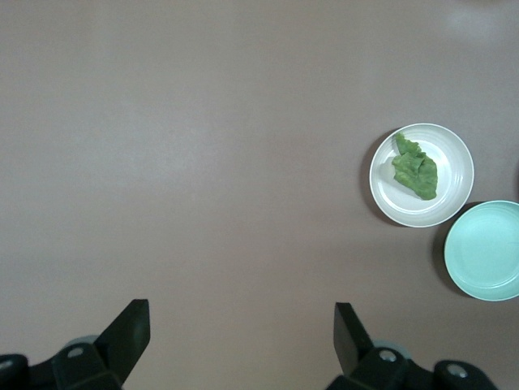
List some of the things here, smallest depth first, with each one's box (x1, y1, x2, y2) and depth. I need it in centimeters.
1. green lettuce leaf: [392, 132, 438, 200], 59.0 cm
2. white plate: [370, 124, 474, 228], 59.8 cm
3. mint green plate: [444, 201, 519, 301], 61.9 cm

